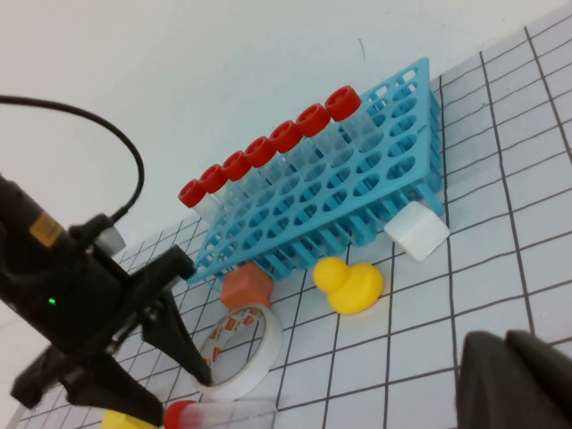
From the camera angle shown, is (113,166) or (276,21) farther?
(113,166)

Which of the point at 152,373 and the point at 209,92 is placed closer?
the point at 152,373

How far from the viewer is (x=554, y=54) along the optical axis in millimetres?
473

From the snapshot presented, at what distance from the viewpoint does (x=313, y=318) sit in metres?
0.430

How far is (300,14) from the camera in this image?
56.7 centimetres

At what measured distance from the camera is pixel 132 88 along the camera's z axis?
2.179ft

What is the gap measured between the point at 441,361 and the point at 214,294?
0.928ft

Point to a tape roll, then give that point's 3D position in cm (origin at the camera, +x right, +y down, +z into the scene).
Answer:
[269,344], at (-0.8, 9.6, 42.2)

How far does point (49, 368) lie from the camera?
0.355 metres

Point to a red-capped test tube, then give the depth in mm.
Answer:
(222, 415), 417 mm

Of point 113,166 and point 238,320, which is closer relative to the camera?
point 238,320

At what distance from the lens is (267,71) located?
0.616 meters

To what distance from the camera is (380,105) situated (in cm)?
51.4

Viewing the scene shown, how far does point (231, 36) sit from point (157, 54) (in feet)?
0.309

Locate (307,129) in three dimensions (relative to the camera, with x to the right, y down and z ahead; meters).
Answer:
(0.024, -0.079, 0.459)

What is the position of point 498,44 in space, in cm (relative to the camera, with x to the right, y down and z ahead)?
(21.8, -17.8, 54.3)

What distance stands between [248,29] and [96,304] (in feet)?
1.199

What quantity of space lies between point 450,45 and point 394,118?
0.493 ft

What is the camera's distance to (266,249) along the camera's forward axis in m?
0.468
